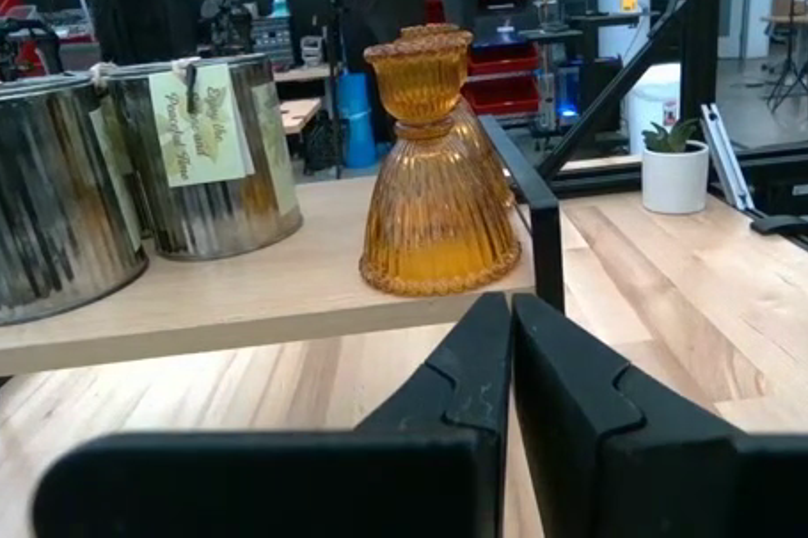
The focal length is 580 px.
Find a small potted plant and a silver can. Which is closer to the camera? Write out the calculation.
Small potted plant: at (675, 157), depth ~ 66.7 cm
Silver can: at (16, 199), depth ~ 21.9 cm
Depths: 21.9 < 66.7
Closer: silver can
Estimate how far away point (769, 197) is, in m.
0.781
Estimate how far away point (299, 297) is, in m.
0.226
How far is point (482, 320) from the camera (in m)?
0.090
